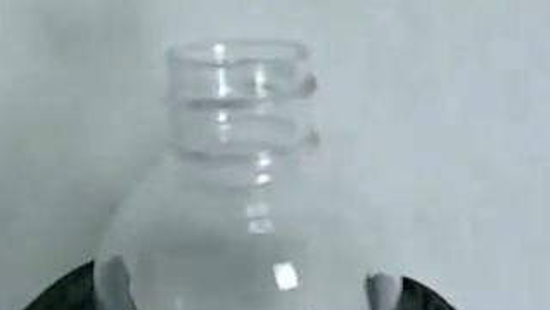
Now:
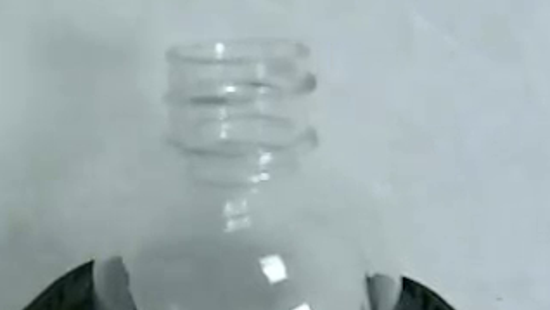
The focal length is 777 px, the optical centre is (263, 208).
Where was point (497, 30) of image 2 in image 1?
out of view
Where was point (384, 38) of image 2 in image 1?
[500, 87]
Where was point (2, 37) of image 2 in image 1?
[137, 11]
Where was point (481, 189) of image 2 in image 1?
out of view
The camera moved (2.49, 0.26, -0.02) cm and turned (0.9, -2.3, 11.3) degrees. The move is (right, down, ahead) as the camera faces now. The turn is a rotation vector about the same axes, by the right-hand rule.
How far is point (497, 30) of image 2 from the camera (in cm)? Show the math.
In image 1: out of view, so can't triangulate
Depth ≈ 16.1 cm
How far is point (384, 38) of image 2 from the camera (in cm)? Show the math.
In image 1: (500, 87)
Lens distortion: small
With the camera's turn undone = (500, 87) rotated by (-0.9, 2.3, -11.3) degrees = (506, 50)
Disparity in x = 506 - 384 = 122 px
Pixels from centre = 506 - 263 = 243 px
Depth = (focal length × move right - pixels from centre × move ahead) / disparity = (777 × 2.49 - 243 × (-0.02)) / 122 = (1934.73 - (-4.86)) / 122 = 1939.59 / 122 = 15.9 cm
